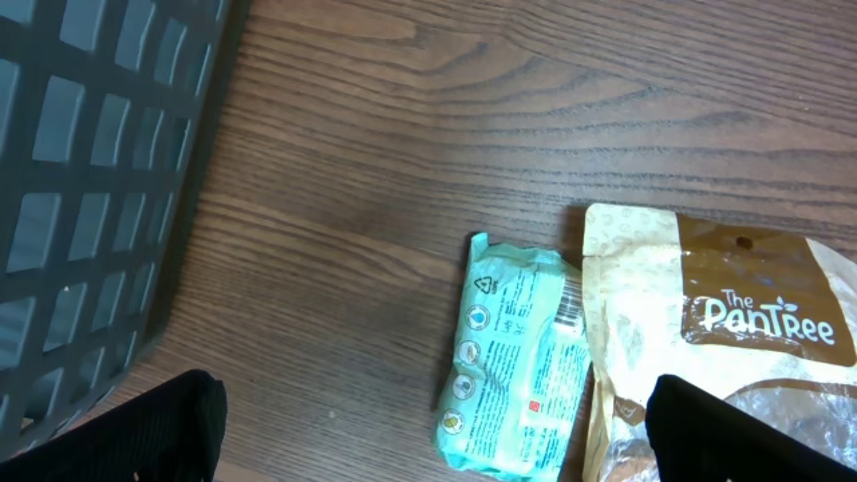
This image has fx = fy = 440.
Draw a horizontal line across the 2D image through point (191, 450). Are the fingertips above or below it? above
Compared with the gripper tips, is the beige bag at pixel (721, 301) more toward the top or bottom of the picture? top
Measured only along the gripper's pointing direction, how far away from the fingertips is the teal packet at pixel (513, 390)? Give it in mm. 98 mm
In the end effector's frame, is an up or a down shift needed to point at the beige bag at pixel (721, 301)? down
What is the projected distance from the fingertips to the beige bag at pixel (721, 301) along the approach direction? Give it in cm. 9.5 cm
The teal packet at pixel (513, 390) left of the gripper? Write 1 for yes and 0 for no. 0
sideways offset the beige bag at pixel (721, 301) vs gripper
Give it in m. right: 0.134 m
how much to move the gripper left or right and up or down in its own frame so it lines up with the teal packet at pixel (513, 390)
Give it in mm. right: 44 mm and down: 96 mm
